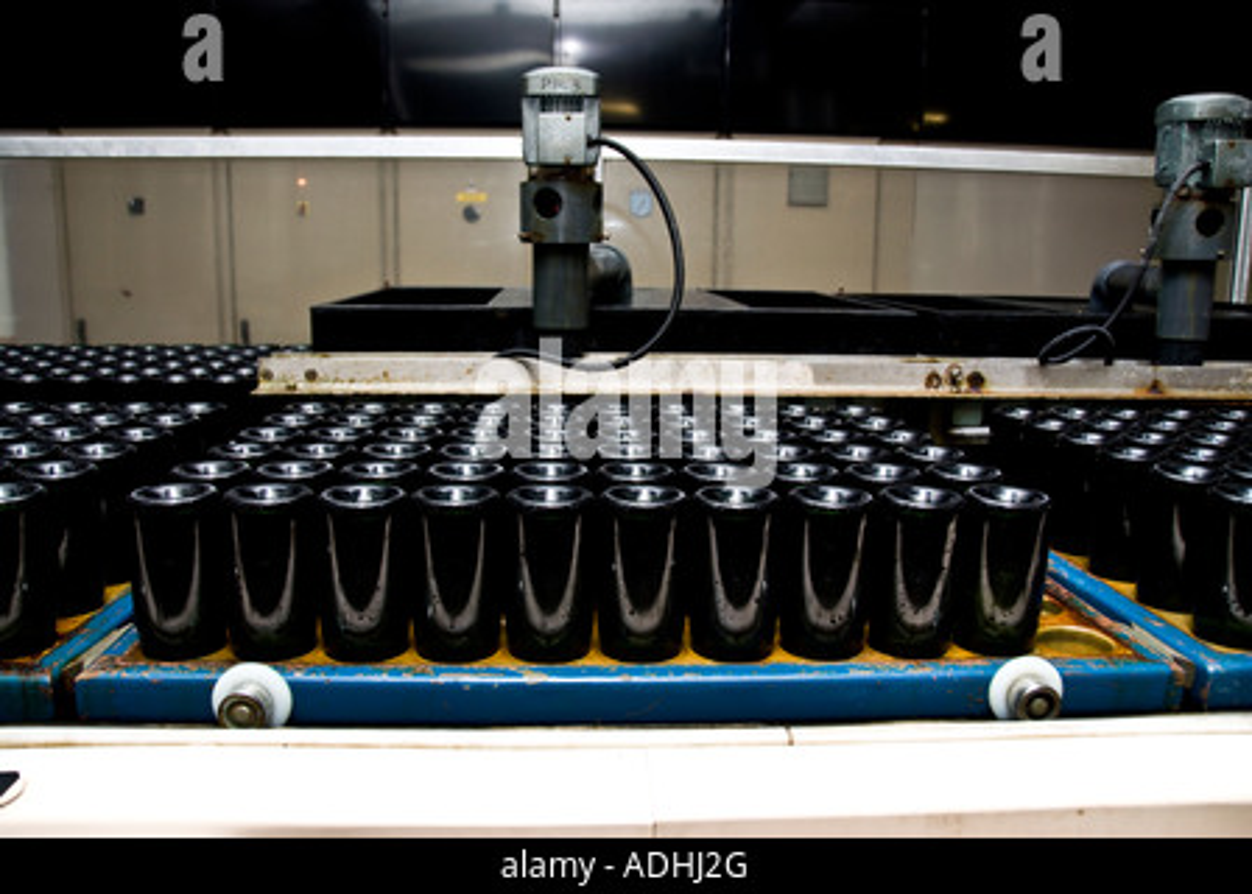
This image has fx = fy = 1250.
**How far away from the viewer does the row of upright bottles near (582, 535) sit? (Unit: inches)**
38 in

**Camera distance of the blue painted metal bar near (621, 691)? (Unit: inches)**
37 in

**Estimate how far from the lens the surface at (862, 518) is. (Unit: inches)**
38 in

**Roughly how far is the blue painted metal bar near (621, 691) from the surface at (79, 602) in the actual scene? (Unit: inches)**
18 in

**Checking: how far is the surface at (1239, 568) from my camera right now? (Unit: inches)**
39 in

